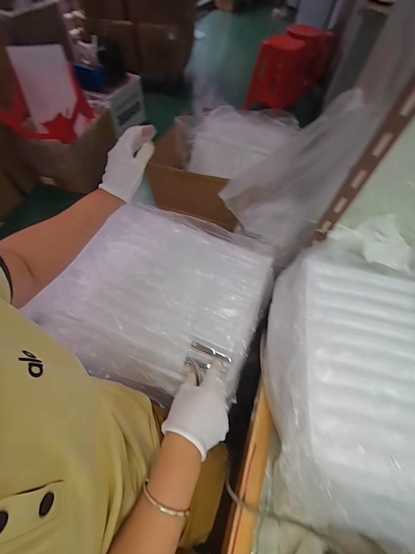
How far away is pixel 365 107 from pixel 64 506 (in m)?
0.558

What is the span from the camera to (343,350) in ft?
1.151

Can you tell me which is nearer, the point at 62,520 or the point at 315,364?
the point at 62,520

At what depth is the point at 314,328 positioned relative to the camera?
0.358m

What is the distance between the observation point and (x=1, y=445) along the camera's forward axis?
162mm

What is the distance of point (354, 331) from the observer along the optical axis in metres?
0.368

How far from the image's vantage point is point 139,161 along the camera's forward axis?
404 millimetres

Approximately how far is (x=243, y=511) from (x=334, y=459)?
0.142m

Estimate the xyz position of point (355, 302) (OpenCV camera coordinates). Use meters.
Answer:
(0.241, 0.042, 0.398)

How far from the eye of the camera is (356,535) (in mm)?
328

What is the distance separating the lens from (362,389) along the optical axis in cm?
33.0

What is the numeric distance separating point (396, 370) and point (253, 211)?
1.239 ft

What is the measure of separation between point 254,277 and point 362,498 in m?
0.384

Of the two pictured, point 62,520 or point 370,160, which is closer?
point 62,520

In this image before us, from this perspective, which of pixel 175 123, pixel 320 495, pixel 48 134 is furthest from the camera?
pixel 48 134

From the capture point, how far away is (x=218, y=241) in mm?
596

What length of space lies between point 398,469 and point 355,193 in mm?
358

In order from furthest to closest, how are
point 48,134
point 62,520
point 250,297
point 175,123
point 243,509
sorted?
point 48,134, point 175,123, point 250,297, point 243,509, point 62,520

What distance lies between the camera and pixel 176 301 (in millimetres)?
520

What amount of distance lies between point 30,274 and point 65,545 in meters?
0.333

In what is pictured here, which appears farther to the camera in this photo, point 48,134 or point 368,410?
point 48,134

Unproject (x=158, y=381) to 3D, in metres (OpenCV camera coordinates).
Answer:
(-0.091, 0.193, 0.454)

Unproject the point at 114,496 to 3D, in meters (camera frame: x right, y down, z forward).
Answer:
(-0.107, 0.254, 0.283)
